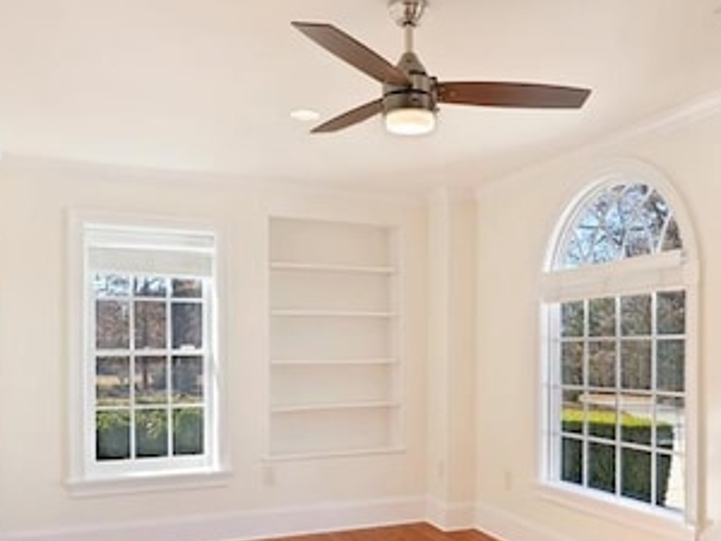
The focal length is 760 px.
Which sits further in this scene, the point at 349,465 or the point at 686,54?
the point at 349,465

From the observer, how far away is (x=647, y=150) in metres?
3.93

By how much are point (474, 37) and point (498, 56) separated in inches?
8.1

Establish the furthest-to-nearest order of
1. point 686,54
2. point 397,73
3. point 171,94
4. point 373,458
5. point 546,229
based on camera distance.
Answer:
point 373,458 → point 546,229 → point 171,94 → point 686,54 → point 397,73

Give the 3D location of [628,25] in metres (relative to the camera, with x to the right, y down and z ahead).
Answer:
(0.98, -0.88, 2.78)

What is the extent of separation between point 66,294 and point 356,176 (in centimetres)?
200

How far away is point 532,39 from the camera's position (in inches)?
114

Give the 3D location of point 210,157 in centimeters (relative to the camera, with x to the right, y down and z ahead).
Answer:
(-89, -66, 485)

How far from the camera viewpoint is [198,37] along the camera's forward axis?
302 centimetres

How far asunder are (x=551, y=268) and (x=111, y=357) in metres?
2.94

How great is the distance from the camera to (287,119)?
158 inches

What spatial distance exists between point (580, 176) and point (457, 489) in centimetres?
243

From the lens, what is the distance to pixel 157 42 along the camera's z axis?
308 centimetres

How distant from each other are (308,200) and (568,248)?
77.3 inches

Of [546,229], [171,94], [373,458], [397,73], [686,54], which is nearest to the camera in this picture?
[397,73]

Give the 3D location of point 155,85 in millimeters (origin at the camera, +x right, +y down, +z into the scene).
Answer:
(-877, -792, 3563)

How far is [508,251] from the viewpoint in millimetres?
5224

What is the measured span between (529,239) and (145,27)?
283 centimetres

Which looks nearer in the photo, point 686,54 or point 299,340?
point 686,54

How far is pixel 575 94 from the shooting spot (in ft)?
8.61

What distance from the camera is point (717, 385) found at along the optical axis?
3376mm

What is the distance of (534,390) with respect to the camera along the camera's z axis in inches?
189

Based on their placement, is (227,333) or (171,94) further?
(227,333)
